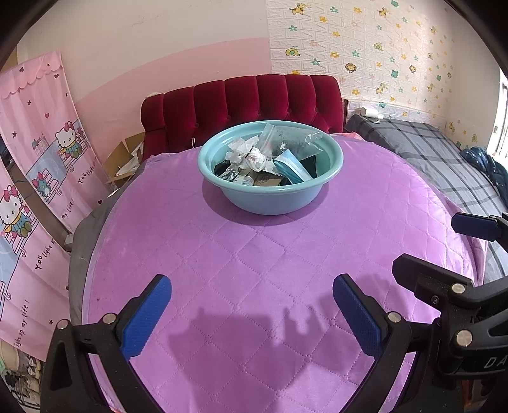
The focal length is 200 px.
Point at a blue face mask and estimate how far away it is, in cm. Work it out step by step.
Pixel: (290, 170)
Edge pixels: (284, 176), (300, 163)
Apparent size = sqrt((300 - 284)**2 + (176 - 163)**2) = 21 px
Actual size ~ 3.7 cm
Depth = focal length * actual size / apparent size = 200 * 3.7 / 21 = 35.2 cm
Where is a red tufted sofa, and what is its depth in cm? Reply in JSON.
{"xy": [241, 105], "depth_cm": 96.5}
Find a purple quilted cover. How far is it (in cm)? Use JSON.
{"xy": [254, 270], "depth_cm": 28.7}
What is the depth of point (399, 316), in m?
0.062
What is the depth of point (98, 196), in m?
1.121
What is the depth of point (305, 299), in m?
0.249
